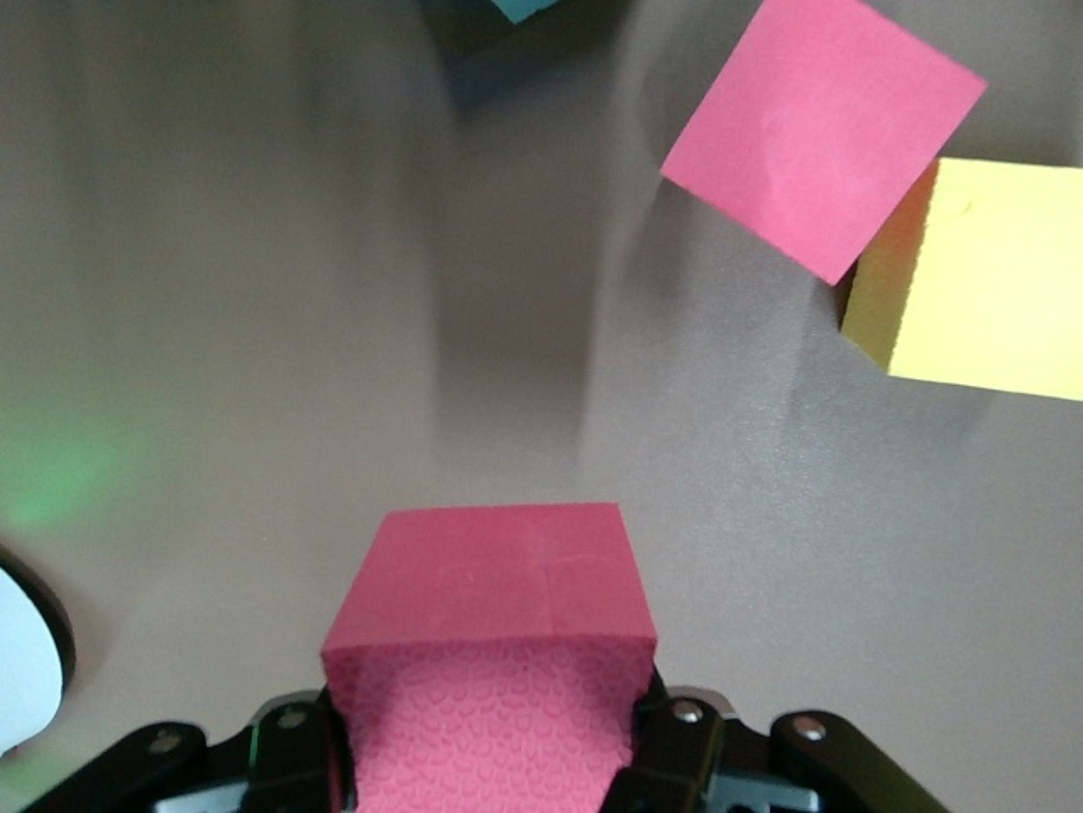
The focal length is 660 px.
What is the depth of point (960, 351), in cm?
18.1
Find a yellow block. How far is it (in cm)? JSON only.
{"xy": [968, 287], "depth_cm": 17.6}
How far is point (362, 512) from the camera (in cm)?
30.4
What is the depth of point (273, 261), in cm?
27.3
